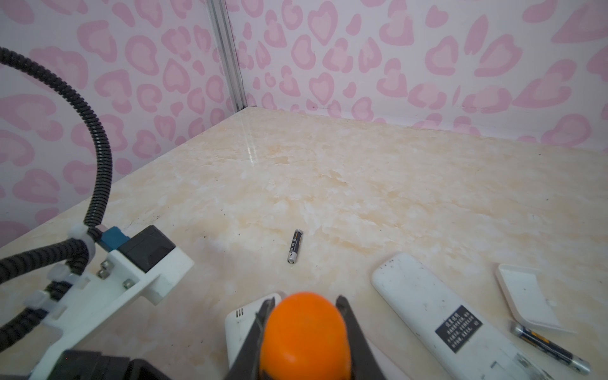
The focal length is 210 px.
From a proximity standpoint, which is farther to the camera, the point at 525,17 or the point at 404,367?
the point at 525,17

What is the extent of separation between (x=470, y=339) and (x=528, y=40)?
1.541 feet

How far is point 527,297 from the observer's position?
0.20 m

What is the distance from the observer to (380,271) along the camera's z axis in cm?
21.5

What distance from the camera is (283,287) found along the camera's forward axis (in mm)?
227

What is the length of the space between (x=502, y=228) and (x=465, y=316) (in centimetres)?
14.8

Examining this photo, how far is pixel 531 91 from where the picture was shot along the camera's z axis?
388 mm

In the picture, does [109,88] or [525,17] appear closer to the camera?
[525,17]

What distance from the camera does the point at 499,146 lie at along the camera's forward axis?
39.5 centimetres

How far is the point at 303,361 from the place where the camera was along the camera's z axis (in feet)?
0.20

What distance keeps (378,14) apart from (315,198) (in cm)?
38.9

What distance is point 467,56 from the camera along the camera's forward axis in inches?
15.95

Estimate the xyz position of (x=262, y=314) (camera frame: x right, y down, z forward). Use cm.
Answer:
(-1.6, 4.8, 8.8)

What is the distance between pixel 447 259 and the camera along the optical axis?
23.7 centimetres

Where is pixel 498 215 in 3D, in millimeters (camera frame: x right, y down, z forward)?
(257, 30, 277)

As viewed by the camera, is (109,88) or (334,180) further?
(109,88)

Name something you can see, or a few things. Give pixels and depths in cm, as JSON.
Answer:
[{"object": "table", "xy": [362, 180], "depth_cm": 35.1}, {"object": "black-label remote", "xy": [444, 316], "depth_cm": 17.9}]

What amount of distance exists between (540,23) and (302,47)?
439 mm
